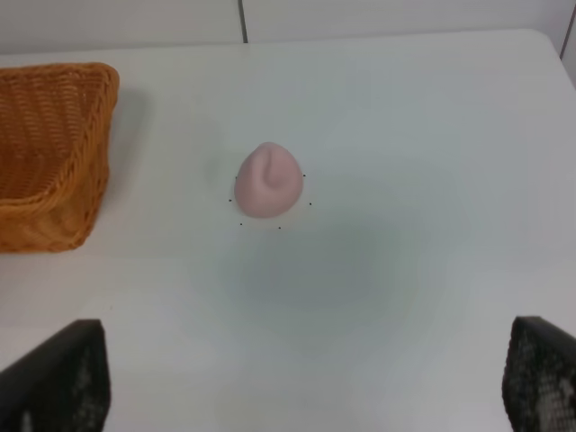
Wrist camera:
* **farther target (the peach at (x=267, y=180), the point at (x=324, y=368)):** The peach at (x=267, y=180).
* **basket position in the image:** (x=49, y=153)
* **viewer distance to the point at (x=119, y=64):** 674 mm.
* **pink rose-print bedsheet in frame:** Nope.
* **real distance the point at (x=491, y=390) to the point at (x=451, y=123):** 289 mm.
